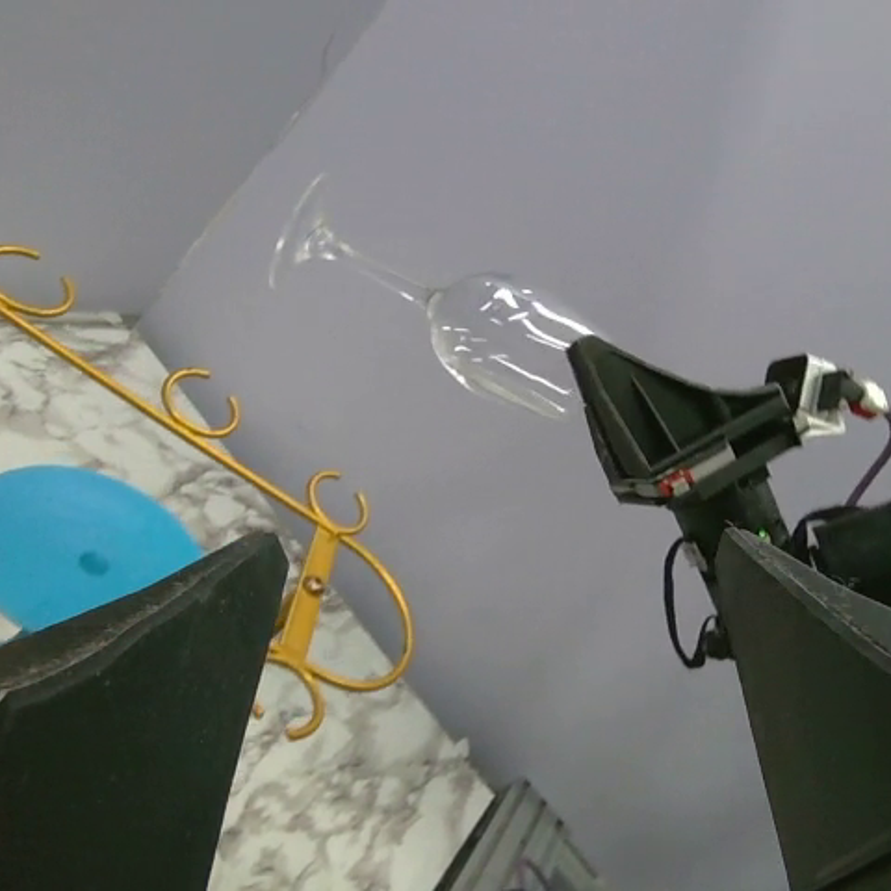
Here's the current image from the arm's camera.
**Question:** What's the straight-line gap from fingertip to the rack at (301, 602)? Use centimetres. Tell me briefly.
**Answer:** Distance is 17.2 cm.

